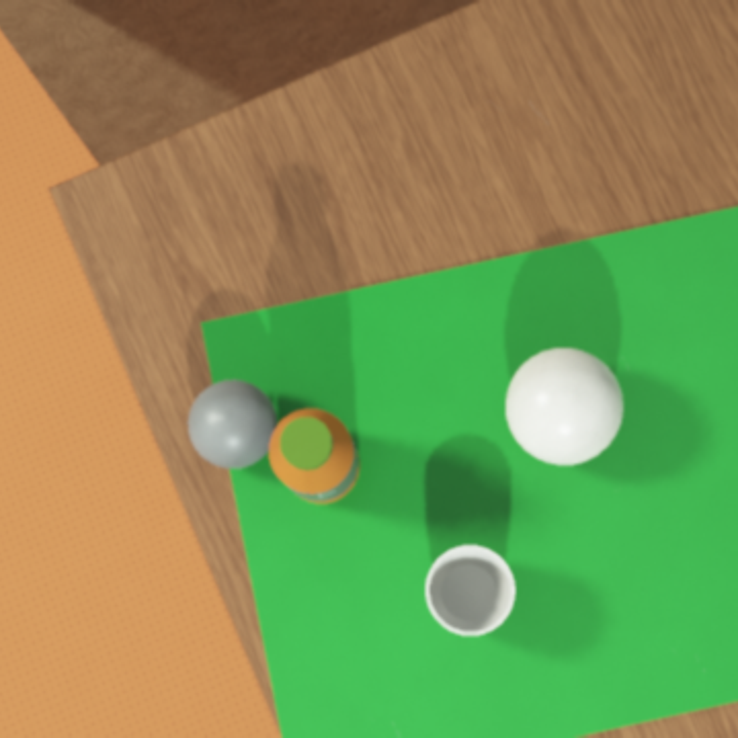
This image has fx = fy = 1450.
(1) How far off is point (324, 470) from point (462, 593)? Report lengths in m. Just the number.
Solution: 0.141
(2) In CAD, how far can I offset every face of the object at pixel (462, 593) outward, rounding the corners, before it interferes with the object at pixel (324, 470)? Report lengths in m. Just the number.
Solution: 0.074
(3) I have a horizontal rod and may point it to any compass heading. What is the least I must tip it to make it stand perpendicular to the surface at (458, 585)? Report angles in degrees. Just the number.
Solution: 89
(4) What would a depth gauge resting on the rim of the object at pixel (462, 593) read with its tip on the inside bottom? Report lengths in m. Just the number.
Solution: 0.050
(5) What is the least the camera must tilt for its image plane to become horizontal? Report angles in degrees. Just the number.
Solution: 10
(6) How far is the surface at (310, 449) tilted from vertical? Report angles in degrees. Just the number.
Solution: 90
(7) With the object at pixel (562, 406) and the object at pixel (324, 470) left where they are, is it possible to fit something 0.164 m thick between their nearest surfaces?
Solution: No.
